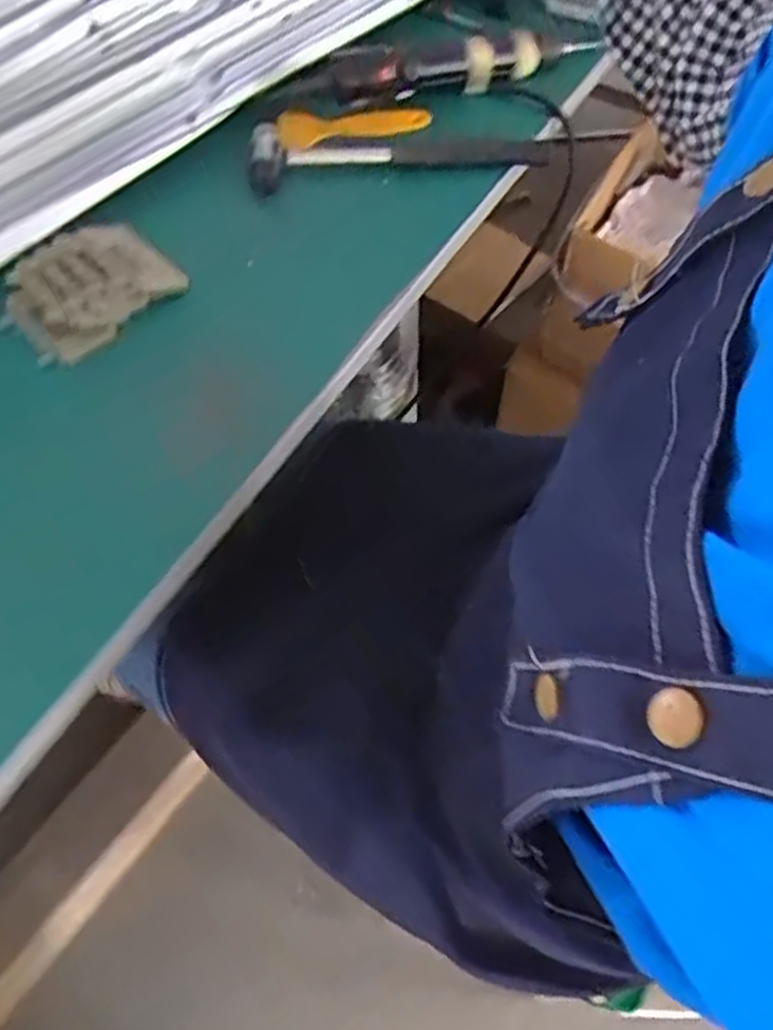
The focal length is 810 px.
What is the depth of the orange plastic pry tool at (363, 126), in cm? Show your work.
Edges: (274, 126), (431, 122)
True span across the line of sight ≈ 13.4 cm
Span in the image = sqrt((431 - 274)^2 + (126 - 122)^2) = 157 px
Distance from the camera = focal length * true span / span in the image = 810 * 13.4 / 157 = 69.1 cm
